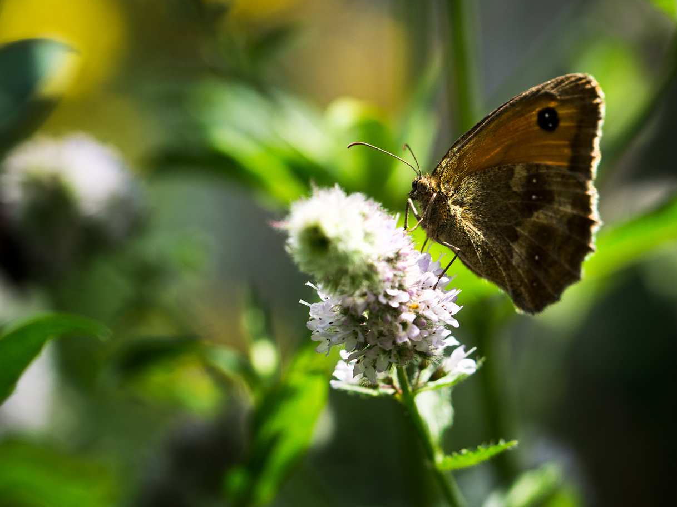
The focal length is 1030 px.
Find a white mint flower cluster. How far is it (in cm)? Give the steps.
Pixel: (370, 286)
Endpoints: (310, 197), (416, 358)
Size in pixels = √((416 - 310)² + (358 - 197)²) = 193 px
Physical size ≈ 1.7 cm
Distance = focal length · physical size / size in pixels = 1030 · 1.7 / 193 = 9.1 cm
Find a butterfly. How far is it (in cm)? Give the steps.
Pixel: (520, 192)
Endpoints: (484, 277), (574, 73)
Size in pixels = √((574 - 484)² + (277 - 73)²) = 223 px
Physical size ≈ 2.4 cm
Distance = focal length · physical size / size in pixels = 1030 · 2.4 / 223 = 11.1 cm
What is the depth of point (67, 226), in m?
0.134
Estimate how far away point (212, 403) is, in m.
0.139
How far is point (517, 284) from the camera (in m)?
0.107
